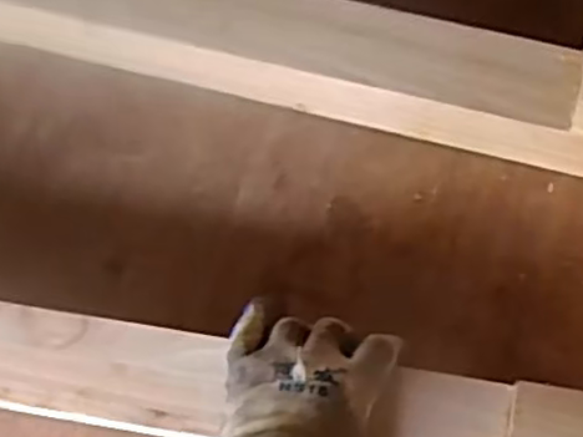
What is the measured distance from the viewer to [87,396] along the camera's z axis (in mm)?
542

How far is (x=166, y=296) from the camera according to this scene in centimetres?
62.7

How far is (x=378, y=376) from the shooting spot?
0.496 meters

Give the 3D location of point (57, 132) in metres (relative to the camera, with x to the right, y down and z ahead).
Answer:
(-0.175, -0.063, 0.664)

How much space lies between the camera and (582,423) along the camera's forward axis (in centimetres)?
47.0

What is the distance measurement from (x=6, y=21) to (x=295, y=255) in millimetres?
278

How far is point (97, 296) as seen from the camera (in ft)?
2.050

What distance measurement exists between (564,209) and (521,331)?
0.099 meters

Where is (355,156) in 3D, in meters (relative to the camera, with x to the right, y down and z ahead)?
(0.050, -0.047, 0.637)

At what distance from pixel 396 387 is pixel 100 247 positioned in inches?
10.08

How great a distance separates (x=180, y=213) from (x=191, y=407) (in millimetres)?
171

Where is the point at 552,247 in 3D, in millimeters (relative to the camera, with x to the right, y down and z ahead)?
(194, 21, 600)

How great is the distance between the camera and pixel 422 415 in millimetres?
504

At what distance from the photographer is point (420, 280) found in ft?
2.000

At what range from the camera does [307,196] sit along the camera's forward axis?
639 millimetres

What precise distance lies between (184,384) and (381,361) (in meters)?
0.125

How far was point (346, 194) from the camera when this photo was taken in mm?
635

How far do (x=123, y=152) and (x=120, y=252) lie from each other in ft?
0.253
